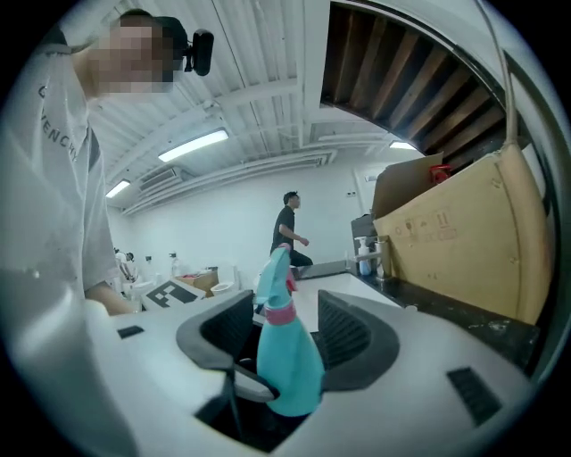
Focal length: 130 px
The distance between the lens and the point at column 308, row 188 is 102 in.
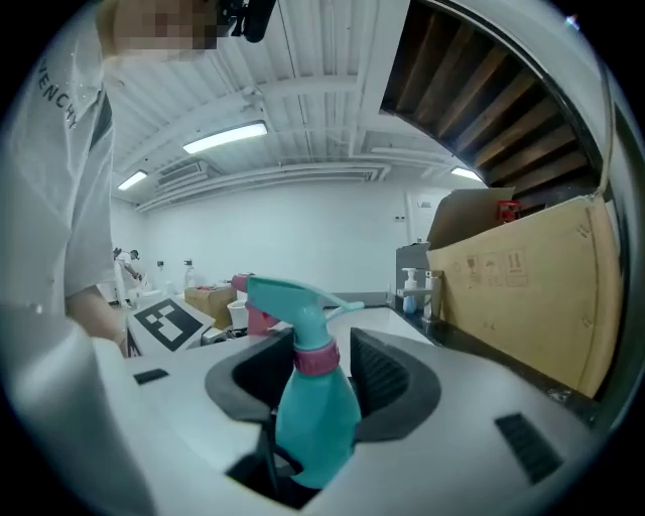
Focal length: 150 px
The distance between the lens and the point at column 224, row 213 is 103 in.
